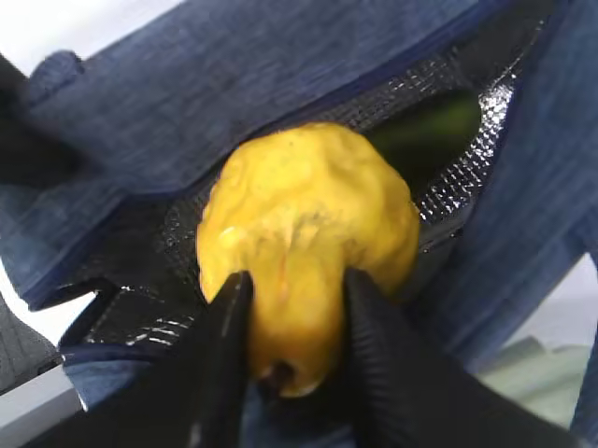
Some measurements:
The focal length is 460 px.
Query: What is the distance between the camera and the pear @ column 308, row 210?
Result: I'd estimate 11.7 cm.
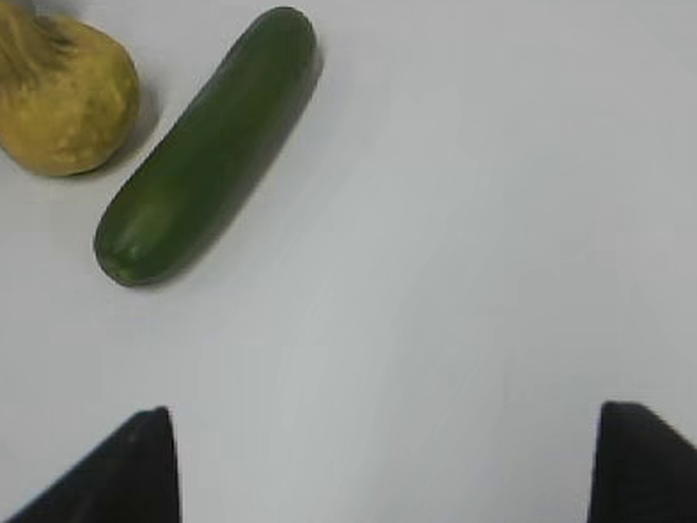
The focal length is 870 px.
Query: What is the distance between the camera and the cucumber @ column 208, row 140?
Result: I'd estimate 40.3 cm.
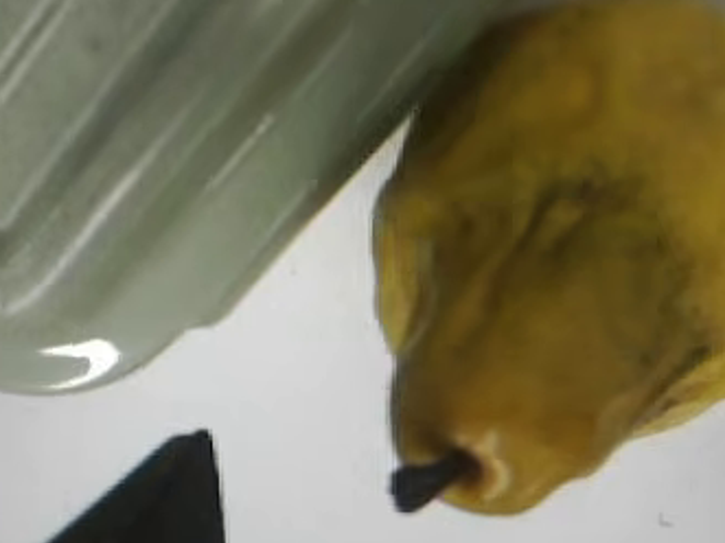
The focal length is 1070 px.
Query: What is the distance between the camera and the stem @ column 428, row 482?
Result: I'd estimate 12.5 cm.
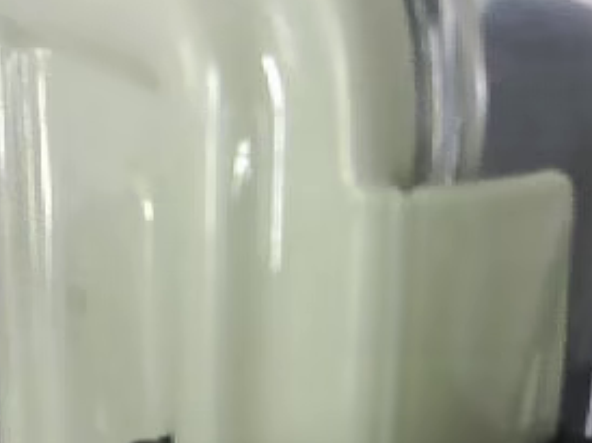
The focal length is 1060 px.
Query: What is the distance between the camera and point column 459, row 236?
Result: I'd estimate 8.6 cm.
